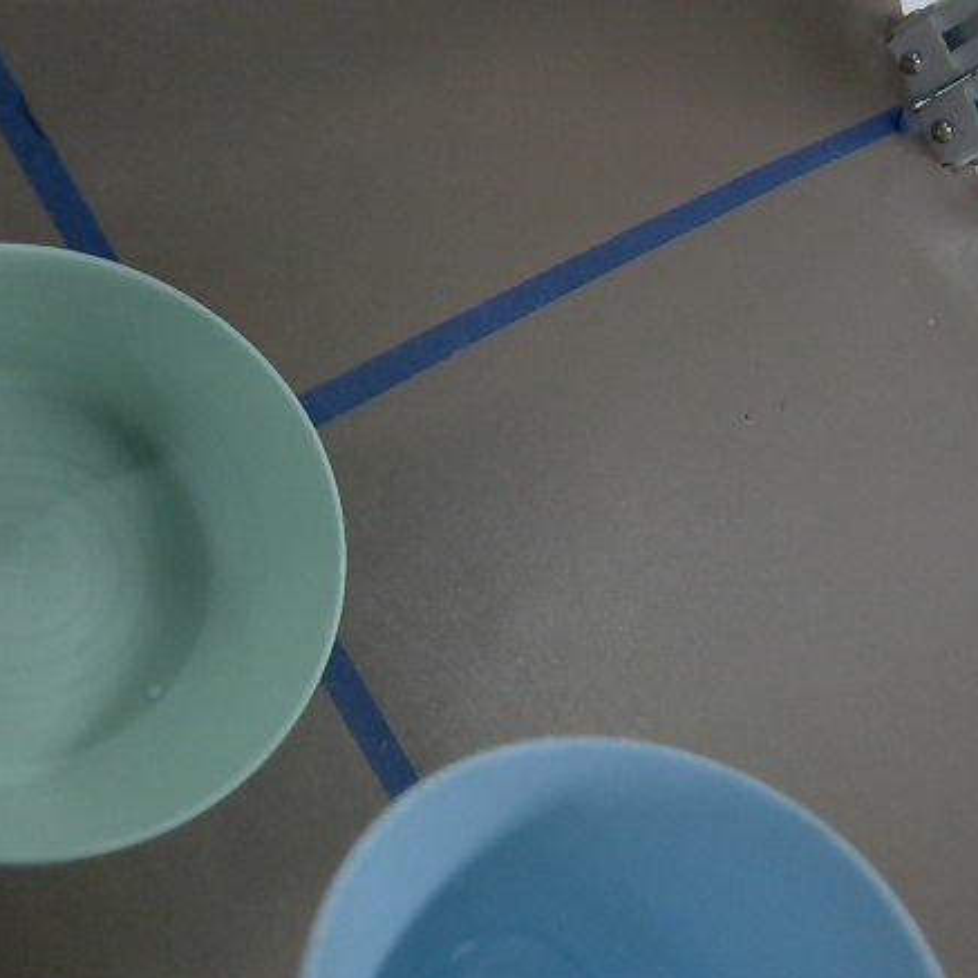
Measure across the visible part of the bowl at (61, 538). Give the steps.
True span ≈ 11.9 cm
Edge pixels: (62, 251), (62, 858)
Span in pixels = 858 - 251 = 607 px
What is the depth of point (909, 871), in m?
0.39
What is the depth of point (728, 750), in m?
0.35
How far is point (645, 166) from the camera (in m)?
0.37
